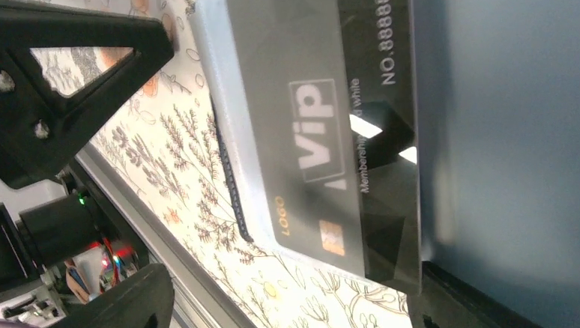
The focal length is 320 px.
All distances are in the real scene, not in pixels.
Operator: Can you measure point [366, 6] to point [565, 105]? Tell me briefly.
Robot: Approximately 0.044 m.
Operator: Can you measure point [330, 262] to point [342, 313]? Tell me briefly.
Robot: Approximately 0.046 m.
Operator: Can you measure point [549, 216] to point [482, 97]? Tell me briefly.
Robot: Approximately 0.031 m.
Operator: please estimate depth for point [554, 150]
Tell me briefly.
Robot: Close to 0.067 m.
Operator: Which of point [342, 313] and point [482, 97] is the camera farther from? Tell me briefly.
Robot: Point [342, 313] is more distant.
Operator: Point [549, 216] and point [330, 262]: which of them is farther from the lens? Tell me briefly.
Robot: Point [330, 262], it's more distant.
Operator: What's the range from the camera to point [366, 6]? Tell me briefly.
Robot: Roughly 0.067 m.
